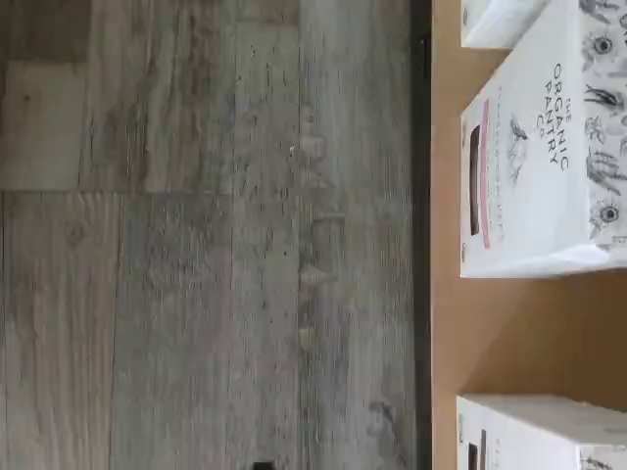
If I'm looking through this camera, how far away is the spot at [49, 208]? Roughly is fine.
48cm
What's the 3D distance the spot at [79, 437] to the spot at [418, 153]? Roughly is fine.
35cm
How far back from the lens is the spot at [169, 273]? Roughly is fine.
48cm
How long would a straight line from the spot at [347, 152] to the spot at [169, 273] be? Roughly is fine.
18cm
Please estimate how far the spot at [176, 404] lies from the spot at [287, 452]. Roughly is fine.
9cm
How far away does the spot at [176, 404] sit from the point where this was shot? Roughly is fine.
46cm
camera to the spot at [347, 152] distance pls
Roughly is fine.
49cm
